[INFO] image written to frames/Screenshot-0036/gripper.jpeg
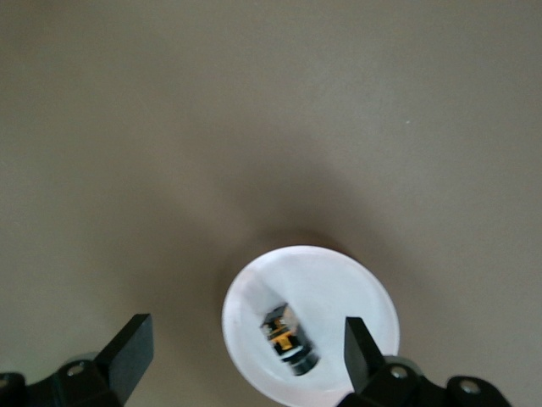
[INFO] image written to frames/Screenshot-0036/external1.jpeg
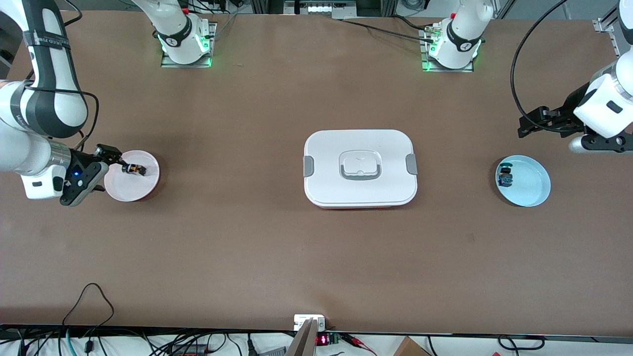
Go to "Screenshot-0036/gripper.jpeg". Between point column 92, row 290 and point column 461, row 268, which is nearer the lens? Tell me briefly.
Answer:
Point column 461, row 268.
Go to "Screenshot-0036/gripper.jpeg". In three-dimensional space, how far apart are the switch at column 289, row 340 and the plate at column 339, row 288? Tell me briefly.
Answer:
2.9 inches or so.
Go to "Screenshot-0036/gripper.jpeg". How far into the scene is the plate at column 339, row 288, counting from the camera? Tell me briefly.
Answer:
It's roughly 13.6 inches from the lens.
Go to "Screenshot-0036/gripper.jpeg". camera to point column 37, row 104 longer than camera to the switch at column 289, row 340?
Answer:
Yes.
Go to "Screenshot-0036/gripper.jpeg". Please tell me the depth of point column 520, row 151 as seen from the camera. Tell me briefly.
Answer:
11.7 inches from the camera.
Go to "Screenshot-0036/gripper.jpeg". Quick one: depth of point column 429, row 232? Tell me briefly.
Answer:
12.8 inches, roughly.
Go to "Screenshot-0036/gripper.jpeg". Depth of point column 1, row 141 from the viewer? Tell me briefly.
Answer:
That's 16.4 inches.
